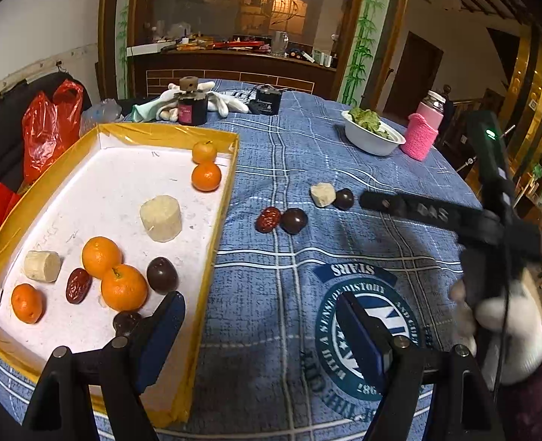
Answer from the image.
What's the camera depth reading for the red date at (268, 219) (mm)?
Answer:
229 millimetres
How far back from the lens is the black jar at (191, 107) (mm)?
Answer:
362 millimetres
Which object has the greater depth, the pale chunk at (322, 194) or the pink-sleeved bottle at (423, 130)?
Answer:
The pink-sleeved bottle
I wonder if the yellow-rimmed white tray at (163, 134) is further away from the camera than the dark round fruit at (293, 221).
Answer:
Yes
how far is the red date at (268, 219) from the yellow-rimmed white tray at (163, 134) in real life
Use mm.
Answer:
202 millimetres
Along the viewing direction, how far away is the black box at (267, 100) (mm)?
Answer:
459 millimetres
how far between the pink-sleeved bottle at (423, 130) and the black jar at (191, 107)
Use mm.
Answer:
518 millimetres
